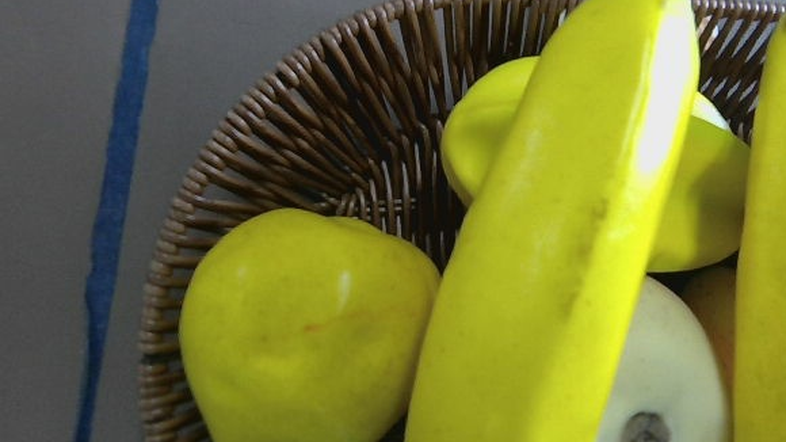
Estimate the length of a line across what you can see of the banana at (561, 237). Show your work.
Real size ~ 3.6 cm
Edge pixels: (467, 210), (645, 262)
Size in pixels = sqrt((645 - 467)**2 + (262 - 210)**2) = 185 px
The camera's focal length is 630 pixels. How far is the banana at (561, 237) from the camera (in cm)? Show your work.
Depth = focal length * real size / size in pixels = 630 * 3.6 / 185 = 12.3 cm
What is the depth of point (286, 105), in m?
0.196
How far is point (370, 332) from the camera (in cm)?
15.0
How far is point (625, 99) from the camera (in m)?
0.118
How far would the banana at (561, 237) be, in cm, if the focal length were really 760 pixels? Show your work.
Depth = focal length * real size / size in pixels = 760 * 3.6 / 185 = 14.8 cm
